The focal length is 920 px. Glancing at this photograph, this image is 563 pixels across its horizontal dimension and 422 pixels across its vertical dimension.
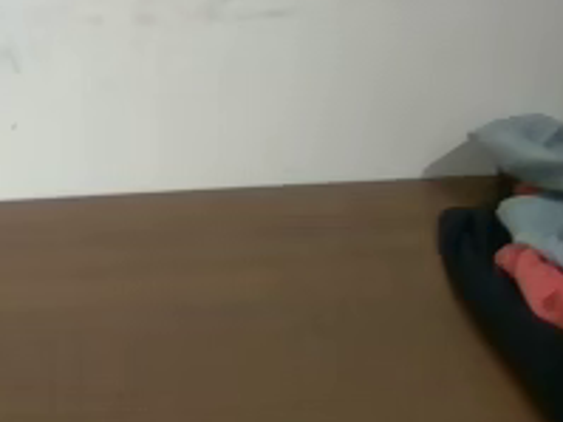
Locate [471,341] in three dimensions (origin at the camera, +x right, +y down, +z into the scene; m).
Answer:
(0.088, 0.064, 0.462)

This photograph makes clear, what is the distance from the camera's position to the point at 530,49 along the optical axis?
2.047 feet

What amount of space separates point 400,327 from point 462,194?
0.580ft

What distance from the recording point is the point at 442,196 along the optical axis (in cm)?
62.0

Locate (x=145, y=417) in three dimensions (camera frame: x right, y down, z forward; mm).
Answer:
(-59, 91, 395)

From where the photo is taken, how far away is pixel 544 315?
43.2 cm

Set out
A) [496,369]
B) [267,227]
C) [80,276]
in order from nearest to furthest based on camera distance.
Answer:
[496,369] → [80,276] → [267,227]

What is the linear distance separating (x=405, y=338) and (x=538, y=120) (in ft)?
0.727

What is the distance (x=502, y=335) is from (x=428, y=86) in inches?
8.75

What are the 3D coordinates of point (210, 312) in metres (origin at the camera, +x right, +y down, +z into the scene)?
(-0.037, 0.053, 0.479)

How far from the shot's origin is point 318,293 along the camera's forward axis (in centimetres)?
50.1

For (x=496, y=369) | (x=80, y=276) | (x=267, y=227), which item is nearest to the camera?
(x=496, y=369)

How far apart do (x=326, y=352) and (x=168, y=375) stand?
0.253ft

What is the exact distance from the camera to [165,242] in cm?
55.6

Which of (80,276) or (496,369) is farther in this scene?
(80,276)

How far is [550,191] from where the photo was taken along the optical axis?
556mm

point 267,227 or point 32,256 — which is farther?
point 267,227

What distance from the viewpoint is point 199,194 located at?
0.619 meters

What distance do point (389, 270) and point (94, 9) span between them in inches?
9.37

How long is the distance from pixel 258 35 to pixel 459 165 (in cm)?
16.3

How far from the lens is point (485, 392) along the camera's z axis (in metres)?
0.423

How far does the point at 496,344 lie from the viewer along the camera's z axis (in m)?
0.459
